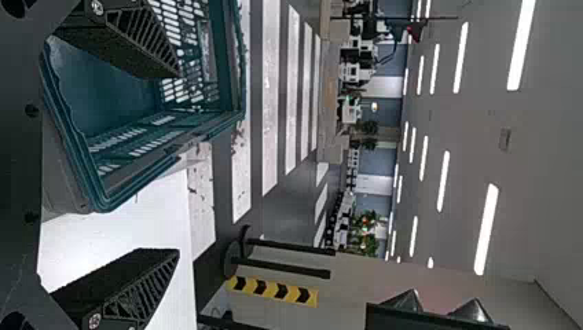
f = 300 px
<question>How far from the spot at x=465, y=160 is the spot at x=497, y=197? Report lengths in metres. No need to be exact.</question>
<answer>1.44m.</answer>
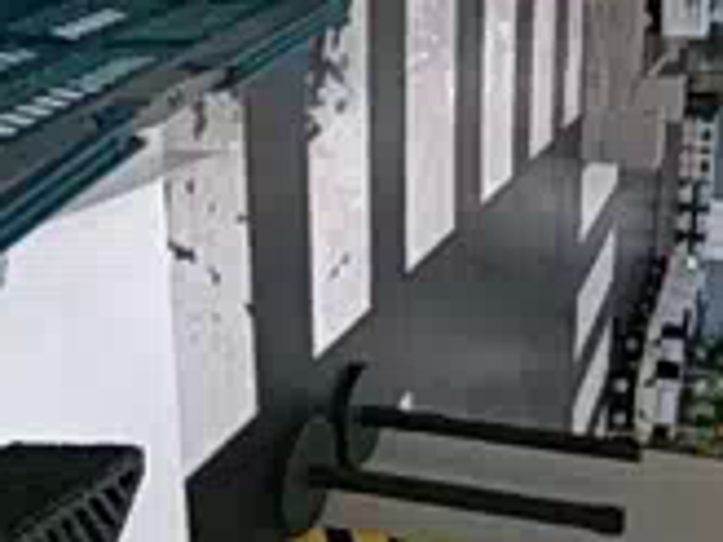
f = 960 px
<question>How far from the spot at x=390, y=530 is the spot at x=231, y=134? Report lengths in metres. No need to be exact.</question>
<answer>1.30m.</answer>
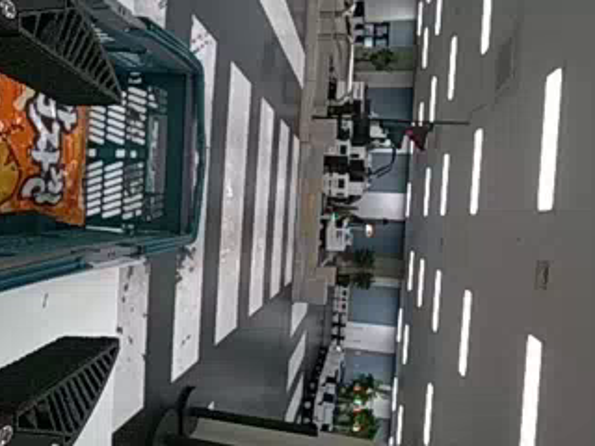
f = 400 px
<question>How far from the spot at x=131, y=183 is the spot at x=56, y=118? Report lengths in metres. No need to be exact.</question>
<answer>0.12m.</answer>
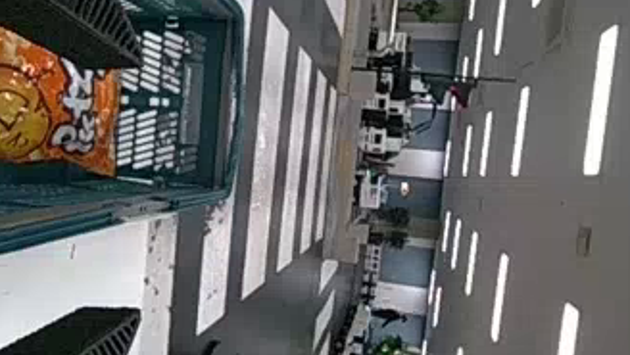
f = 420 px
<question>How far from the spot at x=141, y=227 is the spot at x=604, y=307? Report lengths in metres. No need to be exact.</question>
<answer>3.69m.</answer>
